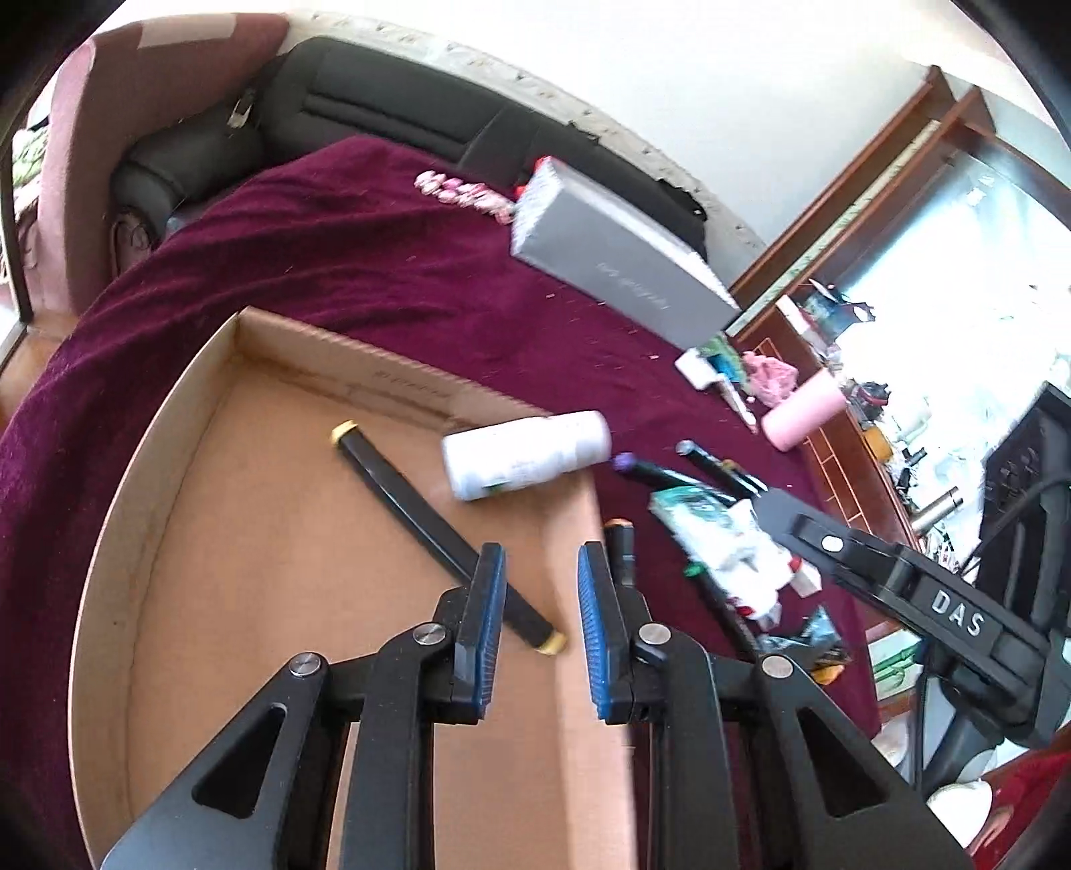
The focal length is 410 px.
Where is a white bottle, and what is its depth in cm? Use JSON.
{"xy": [515, 454], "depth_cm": 19.7}
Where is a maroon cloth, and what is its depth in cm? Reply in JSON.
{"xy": [328, 239], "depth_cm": 25.0}
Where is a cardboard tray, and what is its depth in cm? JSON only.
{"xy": [243, 548], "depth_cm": 13.3}
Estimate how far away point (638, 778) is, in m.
0.17
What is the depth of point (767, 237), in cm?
154.3
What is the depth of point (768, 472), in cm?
48.4
